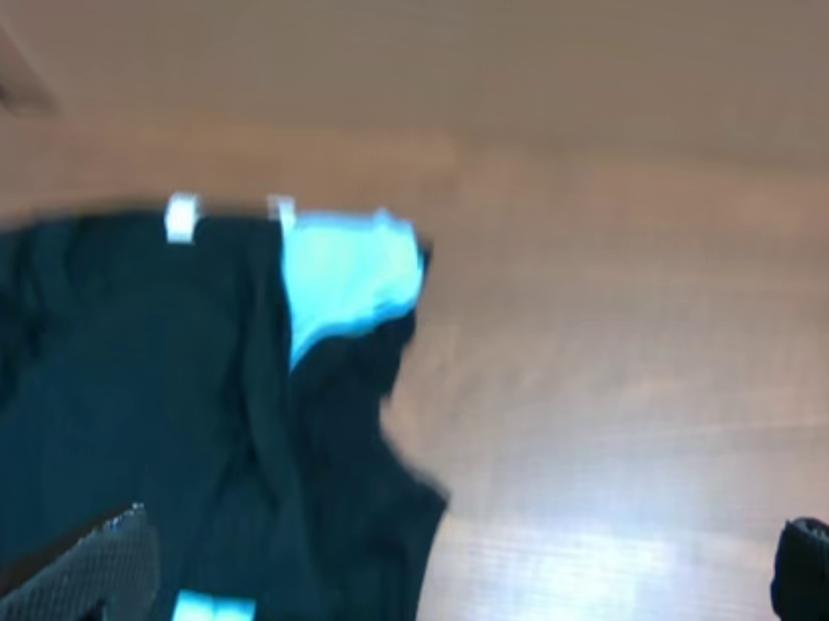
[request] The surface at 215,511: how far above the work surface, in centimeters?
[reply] ~3.6 cm.
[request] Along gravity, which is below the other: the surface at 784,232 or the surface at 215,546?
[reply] The surface at 784,232.
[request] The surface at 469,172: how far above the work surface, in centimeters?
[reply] ~0.0 cm.
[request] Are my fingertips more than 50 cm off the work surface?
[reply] Nope.
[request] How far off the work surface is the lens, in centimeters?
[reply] ~47.9 cm.
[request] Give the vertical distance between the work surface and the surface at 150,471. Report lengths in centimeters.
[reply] ~3.1 cm.
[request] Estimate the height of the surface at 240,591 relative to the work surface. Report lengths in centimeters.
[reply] ~2.1 cm.
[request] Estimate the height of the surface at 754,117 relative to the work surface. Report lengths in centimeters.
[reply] ~6.3 cm.
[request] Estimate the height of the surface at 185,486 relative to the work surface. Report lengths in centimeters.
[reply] ~3.5 cm.
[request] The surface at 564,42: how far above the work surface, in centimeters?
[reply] ~13.0 cm.
